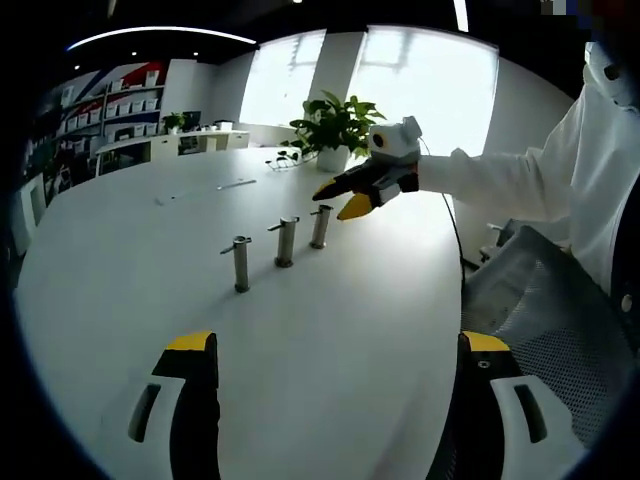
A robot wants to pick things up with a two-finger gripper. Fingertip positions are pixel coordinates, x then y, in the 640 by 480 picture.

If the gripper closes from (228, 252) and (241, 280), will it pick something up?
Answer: Yes

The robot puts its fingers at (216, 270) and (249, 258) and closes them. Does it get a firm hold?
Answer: Yes

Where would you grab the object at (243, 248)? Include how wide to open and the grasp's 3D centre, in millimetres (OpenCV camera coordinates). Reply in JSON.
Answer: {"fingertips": [[222, 256], [255, 277]], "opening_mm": 50, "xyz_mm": [-99, 23, 202]}

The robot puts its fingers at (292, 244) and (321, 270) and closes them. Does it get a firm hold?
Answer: No

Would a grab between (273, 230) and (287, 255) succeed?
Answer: Yes

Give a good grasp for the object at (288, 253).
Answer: [[247, 245], [311, 240]]

